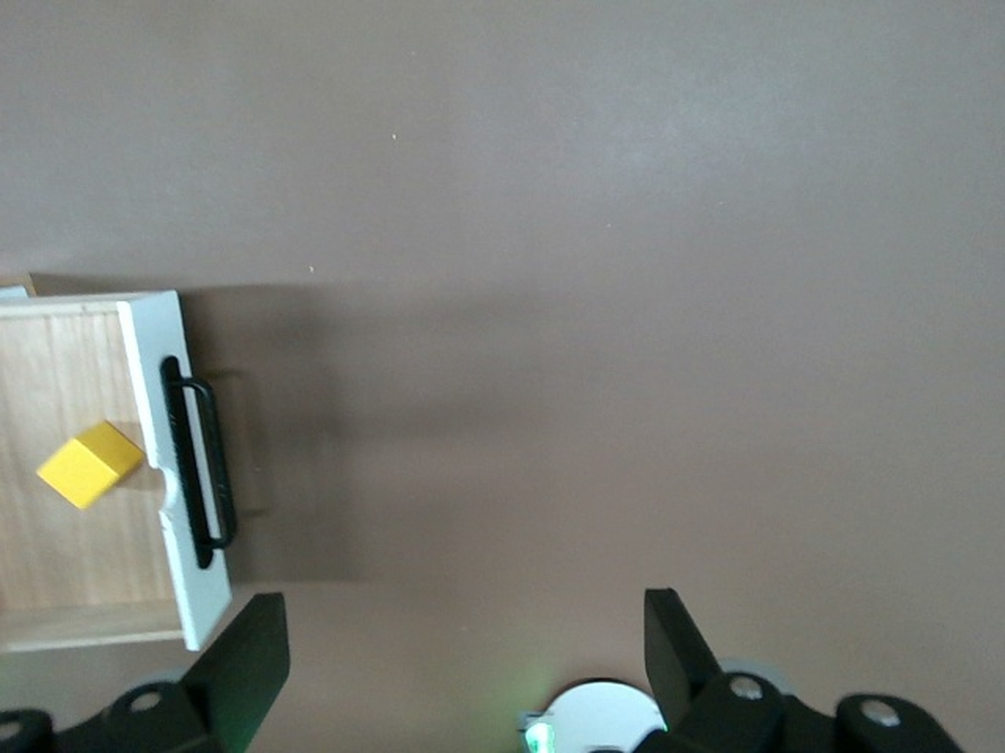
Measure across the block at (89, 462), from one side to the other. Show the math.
Real size ≈ 5.4 cm
Edges: (70, 438), (110, 489)
Apparent size = √((110 − 70)² + (489 − 438)²) = 65 px
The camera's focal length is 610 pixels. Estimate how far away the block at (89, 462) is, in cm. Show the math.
Depth = focal length × real size ÷ apparent size = 610 × 5.4 ÷ 65 = 50.7 cm
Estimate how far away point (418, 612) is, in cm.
71.8
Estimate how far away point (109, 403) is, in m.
0.557
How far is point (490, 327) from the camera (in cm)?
61.4
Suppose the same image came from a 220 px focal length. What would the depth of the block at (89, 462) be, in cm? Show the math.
Depth = focal length × real size ÷ apparent size = 220 × 5.4 ÷ 65 = 18.3 cm
